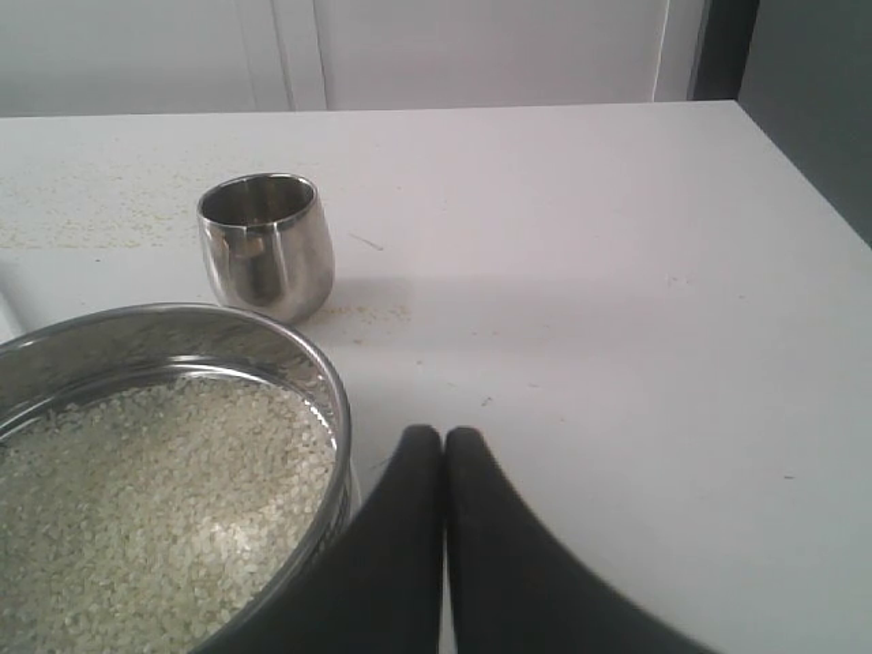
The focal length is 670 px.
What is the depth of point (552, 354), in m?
0.38
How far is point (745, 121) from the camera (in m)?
0.62
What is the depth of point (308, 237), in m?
0.38
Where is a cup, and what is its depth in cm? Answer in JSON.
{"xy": [267, 245], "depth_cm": 36.1}
